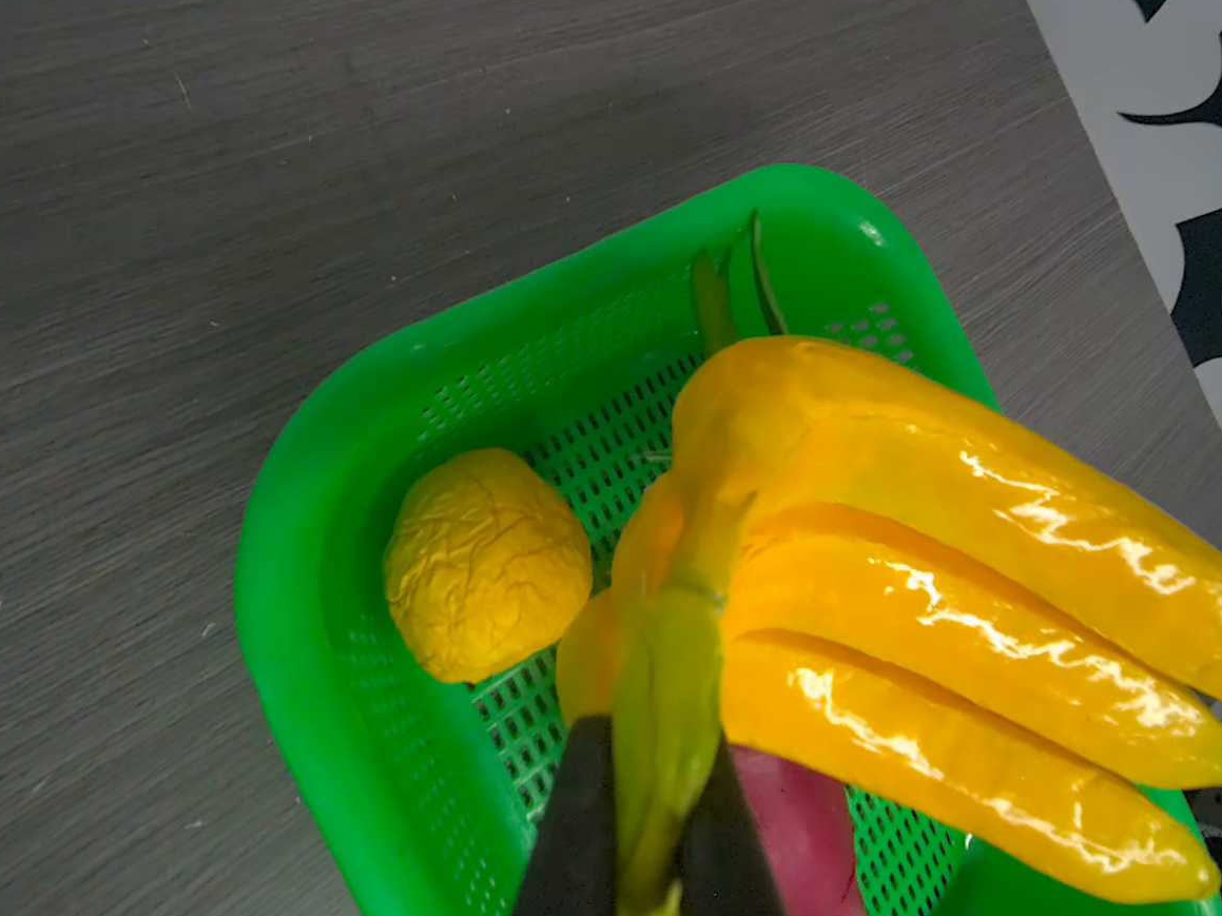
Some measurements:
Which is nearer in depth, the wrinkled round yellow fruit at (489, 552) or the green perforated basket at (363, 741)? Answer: green perforated basket
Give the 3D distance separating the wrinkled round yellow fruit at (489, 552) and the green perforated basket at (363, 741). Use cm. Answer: 5.9
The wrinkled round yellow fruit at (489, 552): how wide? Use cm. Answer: 6.4
